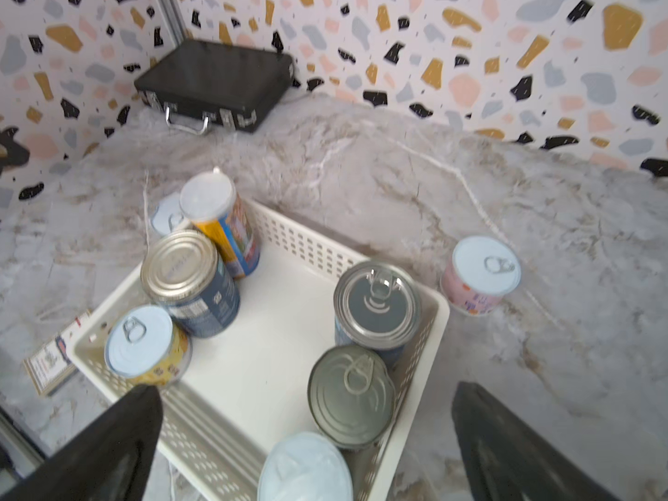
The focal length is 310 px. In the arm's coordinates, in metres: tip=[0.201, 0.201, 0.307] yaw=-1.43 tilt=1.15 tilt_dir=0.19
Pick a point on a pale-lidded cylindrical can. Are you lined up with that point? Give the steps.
Pale-lidded cylindrical can: pixel (187, 282)
Going straight down, the gripper lands at: (337, 460)
Error right in the picture ~ -0.151 m
Error up in the picture ~ 0.141 m
Picture right, in the arm's axes = (cos(yaw), sin(yaw)) = (cos(-1.43), sin(-1.43)) = (0.140, -0.990)
Picture up, in the arm's axes = (-sin(yaw), cos(yaw)) = (0.990, 0.140)
Move = error right * picture right + error up * picture up = -0.151 * (0.140, -0.990) + 0.141 * (0.990, 0.140) = (0.118, 0.169) m
Target = tip + move = (0.201, 0.201) + (0.118, 0.169) = (0.319, 0.370) m
Distance to move = sqrt(0.118**2 + 0.169**2) = 0.206 m
Lined up (within 0.02 m)? 0.206 >= 0.02, so no
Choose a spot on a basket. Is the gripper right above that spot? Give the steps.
Basket: pixel (237, 405)
Going straight down, the gripper lands at: (337, 460)
Error right in the picture ~ -0.117 m
Error up in the picture ~ 0.054 m
Picture right, in the arm's axes = (cos(yaw), sin(yaw)) = (cos(-1.43), sin(-1.43)) = (0.140, -0.990)
Picture up, in the arm's axes = (-sin(yaw), cos(yaw)) = (0.990, 0.140)
Move = error right * picture right + error up * picture up = -0.117 * (0.140, -0.990) + 0.054 * (0.990, 0.140) = (0.037, 0.123) m
Target = tip + move = (0.201, 0.201) + (0.037, 0.123) = (0.238, 0.324) m
Distance to move = sqrt(0.037**2 + 0.123**2) = 0.128 m
Lined up (within 0.02 m)? 0.128 >= 0.02, so no
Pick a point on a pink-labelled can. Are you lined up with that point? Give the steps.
Pink-labelled can: pixel (483, 271)
Going straight down, the gripper lands at: (337, 460)
Error right in the picture ~ 0.179 m
Error up in the picture ~ 0.174 m
Picture right, in the arm's axes = (cos(yaw), sin(yaw)) = (cos(-1.43), sin(-1.43)) = (0.140, -0.990)
Picture up, in the arm's axes = (-sin(yaw), cos(yaw)) = (0.990, 0.140)
Move = error right * picture right + error up * picture up = 0.179 * (0.140, -0.990) + 0.174 * (0.990, 0.140) = (0.197, -0.153) m
Target = tip + move = (0.201, 0.201) + (0.197, -0.153) = (0.398, 0.048) m
Distance to move = sqrt(0.197**2 + (-0.153)**2) = 0.249 m
Lined up (within 0.02 m)? 0.249 >= 0.02, so no
